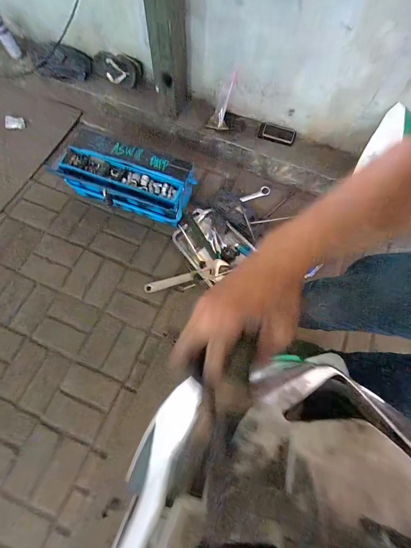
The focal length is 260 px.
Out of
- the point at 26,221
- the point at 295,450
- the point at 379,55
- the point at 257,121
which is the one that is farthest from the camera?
the point at 257,121

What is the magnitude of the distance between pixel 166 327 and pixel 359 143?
1178 millimetres

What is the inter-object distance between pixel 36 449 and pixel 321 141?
1709 mm

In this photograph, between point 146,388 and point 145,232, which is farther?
point 145,232

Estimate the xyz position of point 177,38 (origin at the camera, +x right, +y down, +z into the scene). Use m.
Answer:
(-0.116, -0.981, 1.072)

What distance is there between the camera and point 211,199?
124.9 centimetres

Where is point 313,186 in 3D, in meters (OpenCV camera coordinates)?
(0.531, -0.429, 1.262)

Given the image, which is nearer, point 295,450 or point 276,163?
point 295,450

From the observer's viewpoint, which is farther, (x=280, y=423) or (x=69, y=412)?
(x=69, y=412)

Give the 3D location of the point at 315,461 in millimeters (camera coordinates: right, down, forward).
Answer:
(106, 182, 249)

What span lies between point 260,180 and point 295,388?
124.0 cm

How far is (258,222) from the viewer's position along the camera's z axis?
1.20 m

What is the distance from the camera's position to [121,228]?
1199mm

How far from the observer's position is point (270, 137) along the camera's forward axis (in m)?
1.29

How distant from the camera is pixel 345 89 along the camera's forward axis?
1044mm

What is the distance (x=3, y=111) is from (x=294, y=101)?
161.7 cm

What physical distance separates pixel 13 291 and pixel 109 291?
401mm

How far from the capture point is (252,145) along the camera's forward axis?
1.29 metres

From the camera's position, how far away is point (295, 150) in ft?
4.26

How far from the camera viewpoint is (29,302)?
1.08 metres

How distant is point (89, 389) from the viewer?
961 millimetres

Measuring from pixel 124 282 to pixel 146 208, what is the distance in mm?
345

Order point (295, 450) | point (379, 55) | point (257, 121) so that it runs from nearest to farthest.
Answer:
point (295, 450), point (379, 55), point (257, 121)
